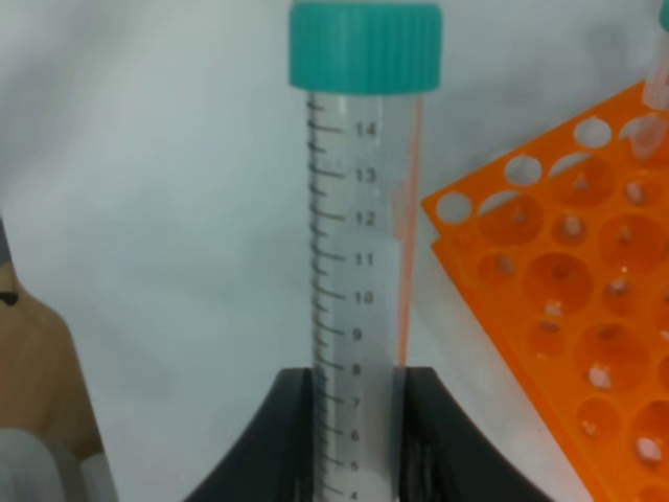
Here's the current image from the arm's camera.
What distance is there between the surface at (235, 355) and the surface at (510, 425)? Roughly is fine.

roughly 15 cm

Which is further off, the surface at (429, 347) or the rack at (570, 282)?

the surface at (429, 347)

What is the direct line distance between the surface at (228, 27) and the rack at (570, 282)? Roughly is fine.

roughly 26 cm

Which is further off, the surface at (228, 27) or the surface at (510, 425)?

the surface at (228, 27)

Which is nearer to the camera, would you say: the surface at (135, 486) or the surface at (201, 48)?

the surface at (135, 486)

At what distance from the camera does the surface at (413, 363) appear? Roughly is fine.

roughly 33 cm

